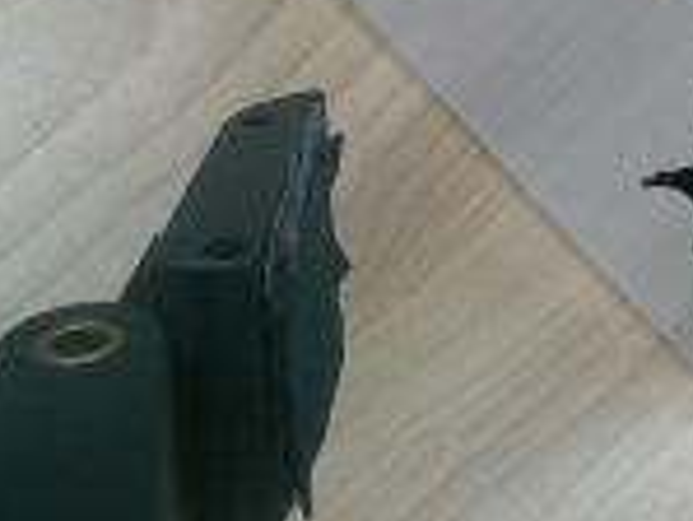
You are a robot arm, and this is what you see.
From the look of it, the spot at pixel (513, 439) is 7.8 inches from the camera.
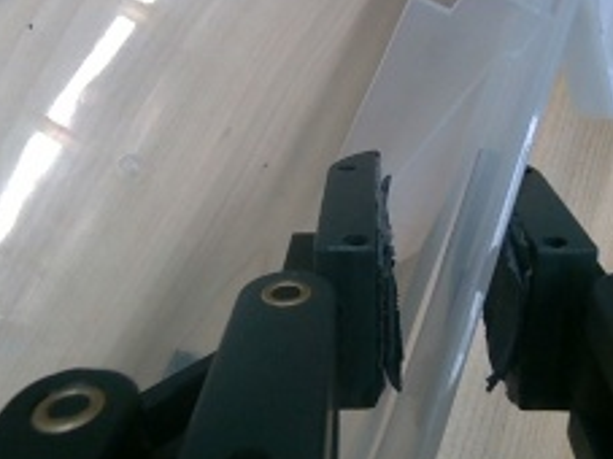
From the look of it, the spot at pixel (160, 209) is 6.8 inches from the camera.
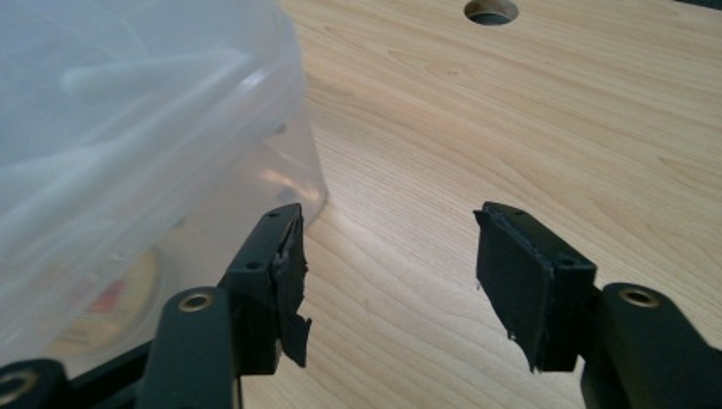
From the look of it, the spot at pixel (135, 179) is 4.9 inches from the camera.
